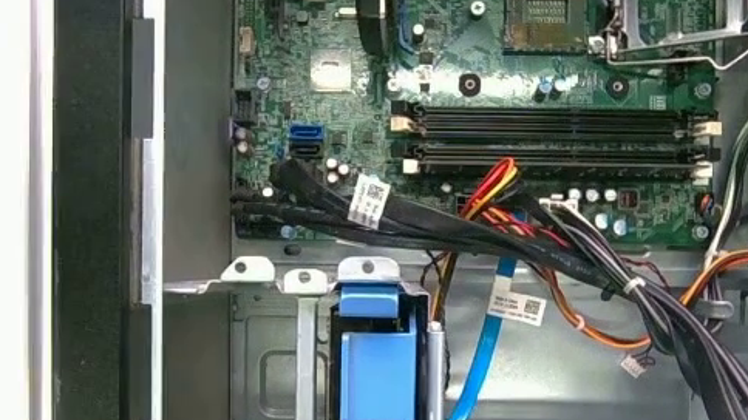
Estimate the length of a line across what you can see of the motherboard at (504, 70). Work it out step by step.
Real size ≈ 24.2 cm
Edges: (236, 66), (715, 74)
Apparent size = √((715 - 236)² + (74 - 66)²) = 479 px
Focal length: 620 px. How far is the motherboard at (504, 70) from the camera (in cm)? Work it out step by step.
Distance = focal length × real size / apparent size = 620 × 24.2 / 479 = 31.3 cm
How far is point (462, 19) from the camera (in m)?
0.311
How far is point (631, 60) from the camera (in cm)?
30.8
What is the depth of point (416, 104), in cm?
29.8
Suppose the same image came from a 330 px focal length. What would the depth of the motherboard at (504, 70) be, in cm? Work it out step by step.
Distance = focal length × real size / apparent size = 330 × 24.2 / 479 = 16.7 cm
